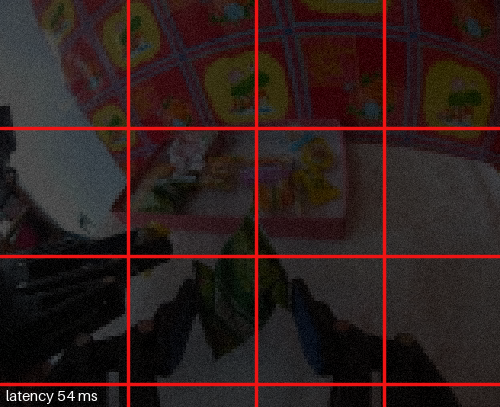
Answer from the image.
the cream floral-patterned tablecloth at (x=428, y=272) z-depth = 14 cm
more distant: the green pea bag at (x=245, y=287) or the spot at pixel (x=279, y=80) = the spot at pixel (x=279, y=80)
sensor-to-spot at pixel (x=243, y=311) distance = 10 cm
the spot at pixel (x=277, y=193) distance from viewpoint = 21 cm
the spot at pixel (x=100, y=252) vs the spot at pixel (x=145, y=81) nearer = the spot at pixel (x=100, y=252)
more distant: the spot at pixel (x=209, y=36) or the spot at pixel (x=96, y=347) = the spot at pixel (x=209, y=36)
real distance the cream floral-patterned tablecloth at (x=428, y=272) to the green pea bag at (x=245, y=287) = 16 cm
